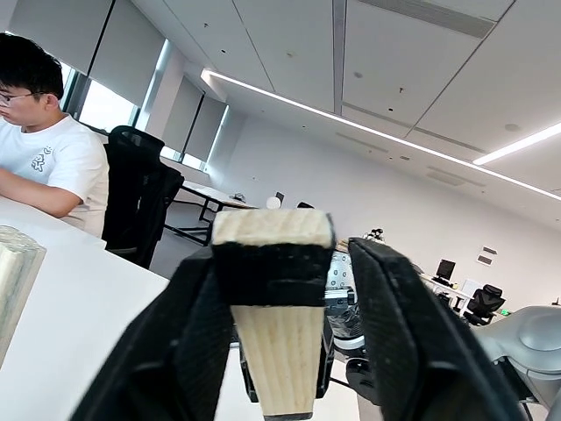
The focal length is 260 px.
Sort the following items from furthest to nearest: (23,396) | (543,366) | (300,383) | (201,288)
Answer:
(23,396) → (543,366) → (300,383) → (201,288)

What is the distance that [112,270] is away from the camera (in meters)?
0.641

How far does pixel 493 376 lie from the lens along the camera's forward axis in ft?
0.148

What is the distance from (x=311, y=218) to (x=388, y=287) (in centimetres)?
2.7

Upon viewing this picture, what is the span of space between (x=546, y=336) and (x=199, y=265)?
29.6cm

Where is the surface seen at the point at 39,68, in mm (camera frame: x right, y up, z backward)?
(-784, 496, -816)

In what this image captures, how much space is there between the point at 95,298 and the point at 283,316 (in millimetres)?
575

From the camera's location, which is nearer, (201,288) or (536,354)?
(201,288)

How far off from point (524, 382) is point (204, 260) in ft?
1.003

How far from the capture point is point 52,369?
0.337m

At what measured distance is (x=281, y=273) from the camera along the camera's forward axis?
76 mm

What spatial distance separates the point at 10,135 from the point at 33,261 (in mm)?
1194

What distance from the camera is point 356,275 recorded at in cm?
8.9

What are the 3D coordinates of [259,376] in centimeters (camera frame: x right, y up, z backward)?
(-1.3, -6.1, -11.0)

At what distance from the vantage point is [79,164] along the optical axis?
0.932 meters

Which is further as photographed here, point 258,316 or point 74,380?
point 74,380

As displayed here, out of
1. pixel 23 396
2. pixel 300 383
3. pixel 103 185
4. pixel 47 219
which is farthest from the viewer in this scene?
pixel 103 185

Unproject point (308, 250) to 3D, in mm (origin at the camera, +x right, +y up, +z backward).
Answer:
(5, -6, -72)

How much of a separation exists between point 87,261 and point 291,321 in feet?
2.402

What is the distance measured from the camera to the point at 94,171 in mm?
970

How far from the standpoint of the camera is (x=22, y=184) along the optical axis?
81.0cm

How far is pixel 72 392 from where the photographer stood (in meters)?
0.319

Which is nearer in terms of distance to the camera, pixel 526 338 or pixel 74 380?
pixel 526 338
